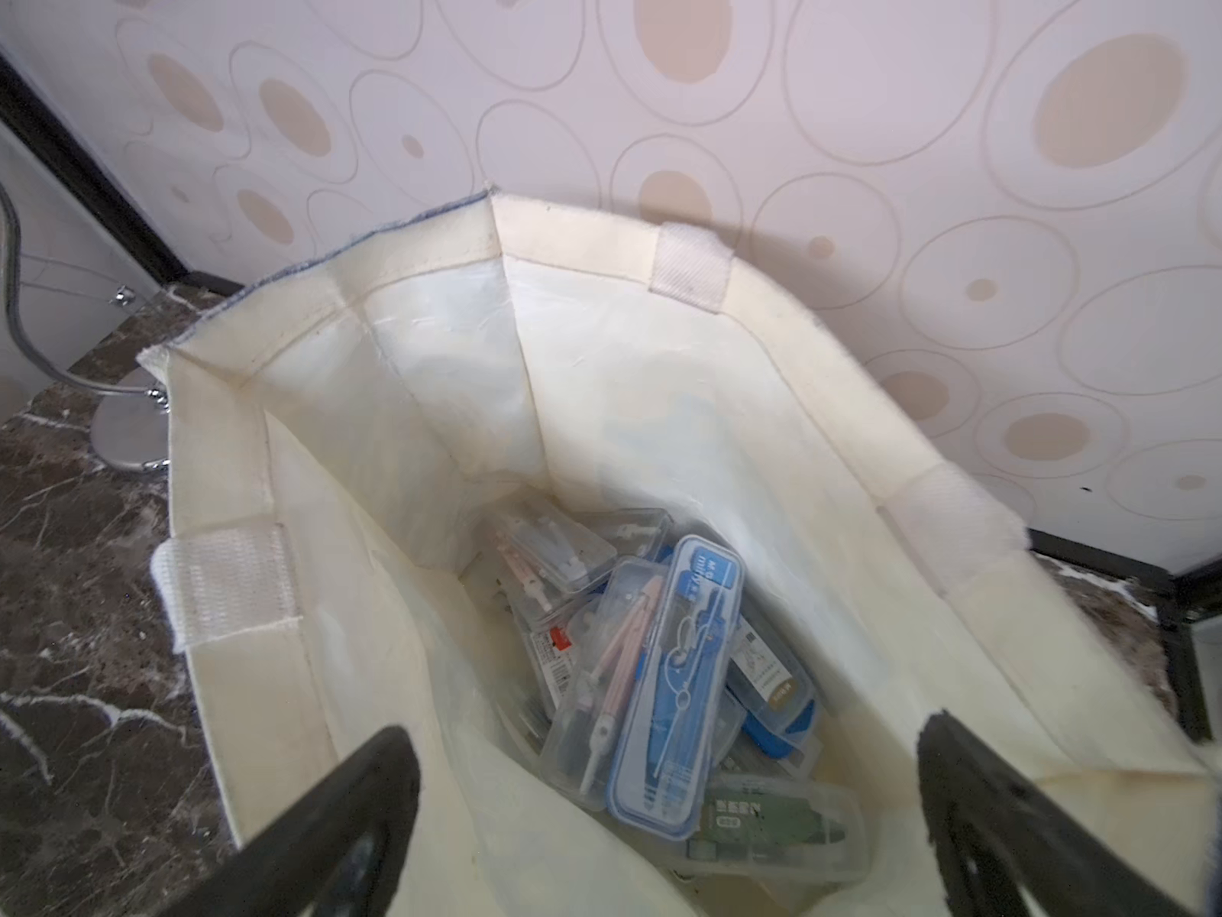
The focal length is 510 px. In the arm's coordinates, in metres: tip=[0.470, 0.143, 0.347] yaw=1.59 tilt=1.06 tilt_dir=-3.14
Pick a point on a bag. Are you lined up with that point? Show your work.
Bag: pixel (378, 334)
Going straight down, the gripper lands at: (652, 800)
Gap right in the image ~ -0.148 m
Gap up in the image ~ 0.181 m
Image right, in the arm's axes = (cos(yaw), sin(yaw)) = (cos(1.59), sin(1.59)) = (-0.019, 1.000)
Image up, in the arm's axes = (-sin(yaw), cos(yaw)) = (-1.000, -0.019)
Move = gap right * image right + gap up * image up = -0.148 * (-0.019, 1.000) + 0.181 * (-1.000, -0.019) = (-0.178, -0.151) m
New position = tip + move = (0.470, 0.143) + (-0.178, -0.151) = (0.292, -0.008) m
Distance to move = sqrt((-0.178)**2 + (-0.151)**2) = 0.233 m
Lined up (within 0.02 m)? 0.233 >= 0.02, so no
